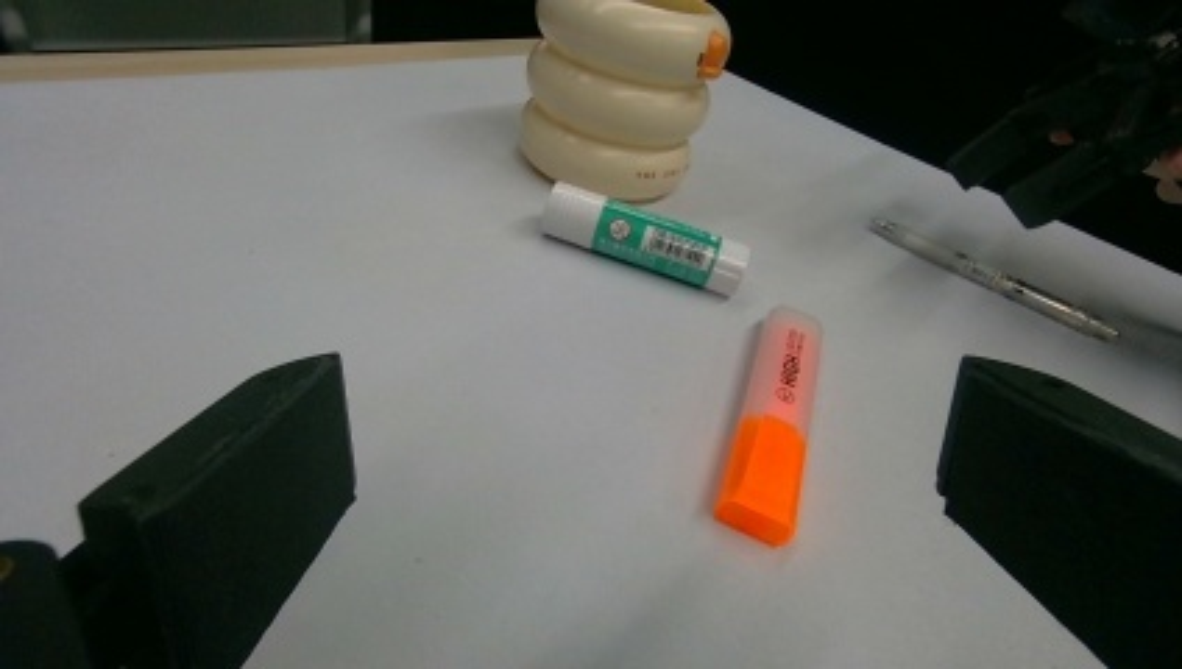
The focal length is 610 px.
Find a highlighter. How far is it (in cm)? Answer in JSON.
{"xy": [756, 503], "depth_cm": 18.5}
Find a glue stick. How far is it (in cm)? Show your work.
Location: (592, 221)
Edges: (545, 206), (743, 272)
Apparent span = sqrt((743 - 545)**2 + (272 - 206)**2) = 209 px
Real span ~ 9.8 cm
Depth = focal length * real span / apparent span = 610 * 9.8 / 209 = 28.6 cm
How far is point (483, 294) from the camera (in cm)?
25.3
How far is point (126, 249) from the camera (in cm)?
22.5
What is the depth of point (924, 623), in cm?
18.2
